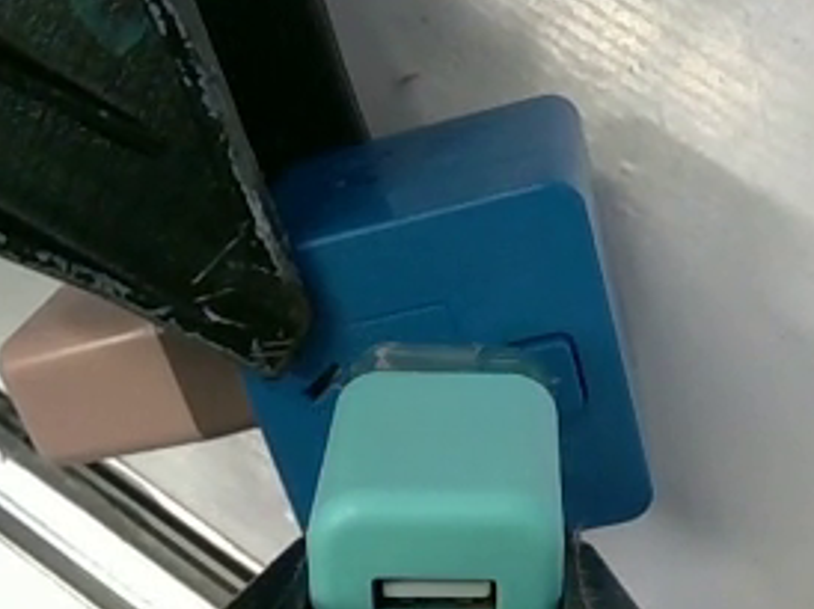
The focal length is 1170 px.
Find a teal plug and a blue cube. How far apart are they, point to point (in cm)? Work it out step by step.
Teal plug: pixel (438, 527), depth ~ 11.4 cm
Blue cube: pixel (444, 236), depth ~ 17.1 cm
Difference across the image ~ 3.8 cm
Depth difference = 17.1 - 11.4 = 5.7 cm
Straight-line distance = sqrt(difference across the image**2 + depth difference**2) = sqrt(3.8**2 + 5.7**2) = 6.9 cm
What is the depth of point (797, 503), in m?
0.239
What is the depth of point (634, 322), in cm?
24.5
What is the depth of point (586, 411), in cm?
18.2
